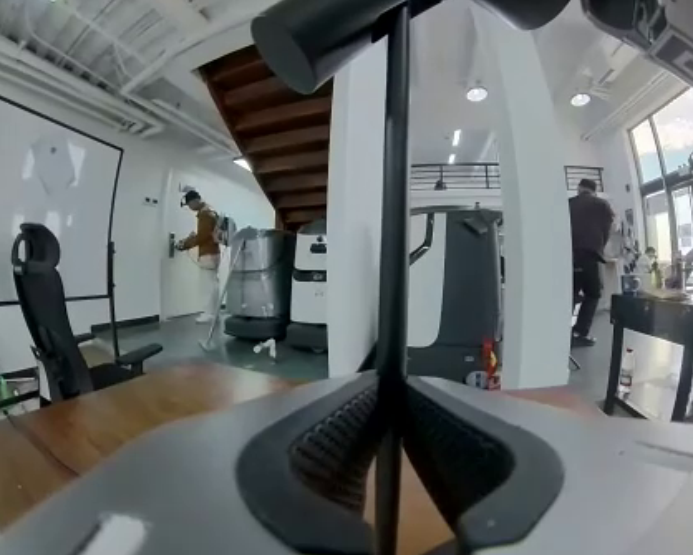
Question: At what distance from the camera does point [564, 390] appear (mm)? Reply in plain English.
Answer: The estimated depth of point [564, 390] from the camera is 395 millimeters.

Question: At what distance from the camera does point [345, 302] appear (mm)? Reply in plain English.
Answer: The estimated depth of point [345, 302] from the camera is 1247 millimeters.

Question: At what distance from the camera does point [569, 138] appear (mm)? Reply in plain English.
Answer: The estimated depth of point [569, 138] from the camera is 4966 millimeters.

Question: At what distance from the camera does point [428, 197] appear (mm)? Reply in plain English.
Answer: The estimated depth of point [428, 197] from the camera is 5770 millimeters.

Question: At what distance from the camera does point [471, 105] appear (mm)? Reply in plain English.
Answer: The estimated depth of point [471, 105] from the camera is 4542 millimeters.

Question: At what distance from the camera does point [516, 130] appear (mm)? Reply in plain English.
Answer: The estimated depth of point [516, 130] from the camera is 756 millimeters.

